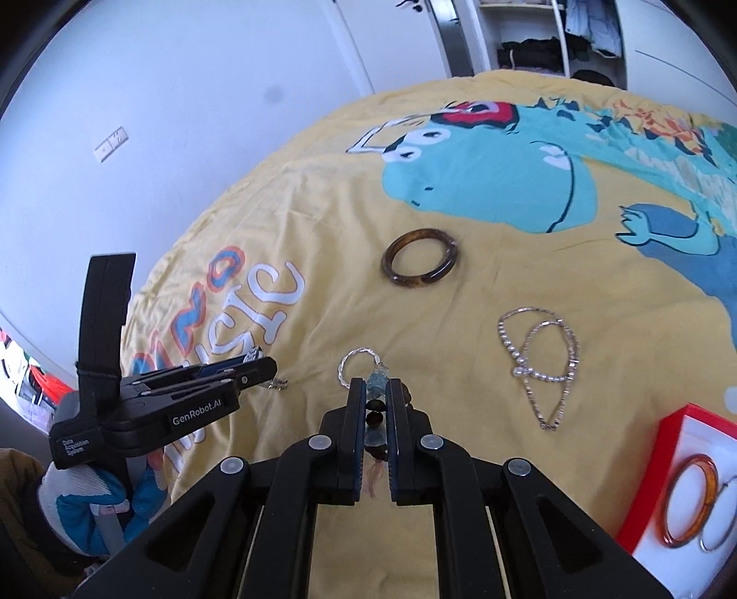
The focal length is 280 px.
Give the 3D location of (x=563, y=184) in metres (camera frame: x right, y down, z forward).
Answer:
(0.237, -0.164, 0.273)

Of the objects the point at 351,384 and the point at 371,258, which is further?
the point at 371,258

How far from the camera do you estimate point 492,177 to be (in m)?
0.317

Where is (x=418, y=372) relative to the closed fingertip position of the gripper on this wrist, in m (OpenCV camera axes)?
(0.032, 0.009, 0.087)

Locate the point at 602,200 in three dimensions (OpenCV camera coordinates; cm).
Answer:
(27.2, -13.7, 23.8)

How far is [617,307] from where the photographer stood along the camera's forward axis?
0.578 ft

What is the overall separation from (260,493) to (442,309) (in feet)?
0.679

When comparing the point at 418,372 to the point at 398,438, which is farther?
the point at 418,372

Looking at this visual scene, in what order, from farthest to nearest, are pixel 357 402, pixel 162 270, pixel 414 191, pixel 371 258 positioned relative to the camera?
pixel 162 270, pixel 414 191, pixel 371 258, pixel 357 402

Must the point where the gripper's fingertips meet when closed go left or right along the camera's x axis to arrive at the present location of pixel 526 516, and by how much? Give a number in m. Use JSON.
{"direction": "right", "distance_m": 0.031}

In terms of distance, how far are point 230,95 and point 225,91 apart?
0.034m

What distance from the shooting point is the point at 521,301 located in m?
0.216

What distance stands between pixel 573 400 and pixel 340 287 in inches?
9.47

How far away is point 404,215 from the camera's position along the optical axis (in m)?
0.323

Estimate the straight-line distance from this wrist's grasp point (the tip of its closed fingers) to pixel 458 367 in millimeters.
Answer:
99

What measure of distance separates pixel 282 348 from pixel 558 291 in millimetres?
265

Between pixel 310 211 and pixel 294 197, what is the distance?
0.246 feet

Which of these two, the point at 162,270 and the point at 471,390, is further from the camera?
the point at 162,270

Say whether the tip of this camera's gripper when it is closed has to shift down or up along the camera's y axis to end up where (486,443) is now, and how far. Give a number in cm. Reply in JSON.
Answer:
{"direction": "down", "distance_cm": 5.1}

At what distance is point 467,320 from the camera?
0.737ft

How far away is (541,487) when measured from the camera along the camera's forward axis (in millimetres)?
51

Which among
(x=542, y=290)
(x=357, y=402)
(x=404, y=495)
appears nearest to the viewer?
(x=404, y=495)

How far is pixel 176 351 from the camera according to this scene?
1.051ft

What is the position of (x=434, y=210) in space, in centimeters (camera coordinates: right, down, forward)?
(6.9, -12.1, 31.1)

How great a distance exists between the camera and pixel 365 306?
0.885ft

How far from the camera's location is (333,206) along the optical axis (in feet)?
1.256

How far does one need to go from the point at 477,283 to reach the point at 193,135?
154.1cm
